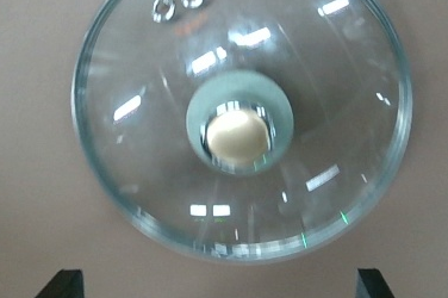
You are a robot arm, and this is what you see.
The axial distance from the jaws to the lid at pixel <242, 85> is 138 mm.
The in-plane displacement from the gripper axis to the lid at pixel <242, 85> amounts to 5 mm to the right and 63 mm up.
